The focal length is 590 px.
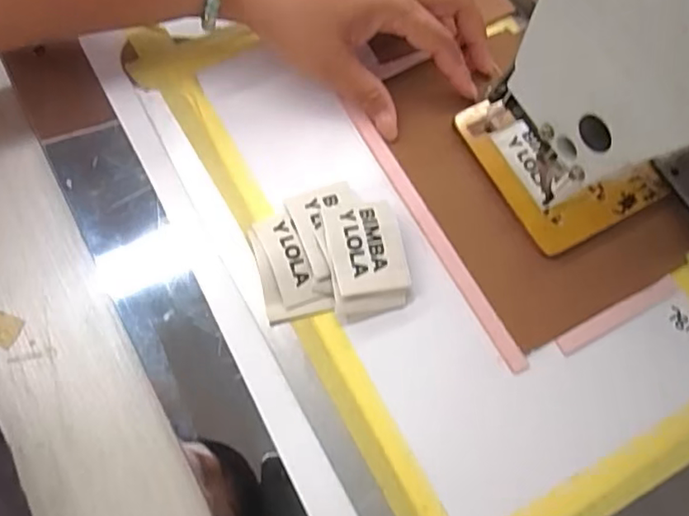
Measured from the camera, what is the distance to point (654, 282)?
353 millimetres

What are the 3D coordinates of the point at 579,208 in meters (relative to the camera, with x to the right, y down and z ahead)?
(0.141, -0.030, 0.360)

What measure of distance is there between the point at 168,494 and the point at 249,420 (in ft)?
0.188

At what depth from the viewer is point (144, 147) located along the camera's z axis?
0.353 metres

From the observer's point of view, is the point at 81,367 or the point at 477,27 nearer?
the point at 81,367

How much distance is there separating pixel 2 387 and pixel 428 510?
23.6 cm

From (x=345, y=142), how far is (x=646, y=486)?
0.821ft

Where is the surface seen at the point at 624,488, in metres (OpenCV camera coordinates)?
(0.144, 0.118, 0.309)

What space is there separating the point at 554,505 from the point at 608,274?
0.133 metres

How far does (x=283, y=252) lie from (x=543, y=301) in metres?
0.150

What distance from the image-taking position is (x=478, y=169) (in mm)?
368

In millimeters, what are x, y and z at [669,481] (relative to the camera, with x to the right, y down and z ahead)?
(170, 117, 315)

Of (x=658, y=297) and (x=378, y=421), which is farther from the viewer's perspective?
(x=658, y=297)

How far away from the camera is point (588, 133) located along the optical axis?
25.9 centimetres

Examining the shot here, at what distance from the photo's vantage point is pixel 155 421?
31.7cm

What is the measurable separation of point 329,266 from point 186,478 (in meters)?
0.136

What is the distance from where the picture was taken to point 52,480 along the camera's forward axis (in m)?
0.304

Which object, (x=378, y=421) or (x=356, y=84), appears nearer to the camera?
(x=378, y=421)

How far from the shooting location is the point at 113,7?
0.325m

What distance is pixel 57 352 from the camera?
0.328 metres

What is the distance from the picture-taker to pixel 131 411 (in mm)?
320
